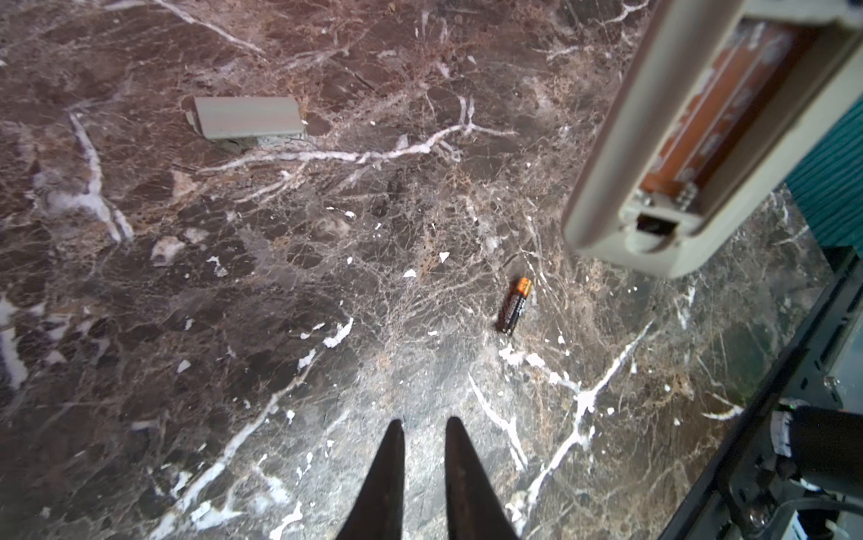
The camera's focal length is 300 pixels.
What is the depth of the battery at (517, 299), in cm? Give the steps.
Actual size ≈ 4.2 cm
Opposite edges: (504, 333), (526, 278)
Size in pixels = √((526 − 504)² + (333 − 278)²) = 59 px
Depth = focal length × actual size ÷ size in pixels = 300 × 4.2 ÷ 59 = 21.4 cm
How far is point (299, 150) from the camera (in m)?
0.20
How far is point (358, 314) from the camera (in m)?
0.19
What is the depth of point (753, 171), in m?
0.08
